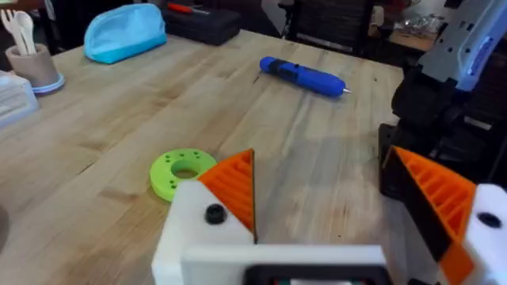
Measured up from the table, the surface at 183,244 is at 19.5 cm.
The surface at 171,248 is 19.4 cm above the table.
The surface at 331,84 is 3.4 cm above the table.
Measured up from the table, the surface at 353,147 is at 0.0 cm.
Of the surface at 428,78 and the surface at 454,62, the surface at 454,62 is higher.
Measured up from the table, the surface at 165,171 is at 1.9 cm.
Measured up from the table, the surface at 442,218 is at 19.9 cm.
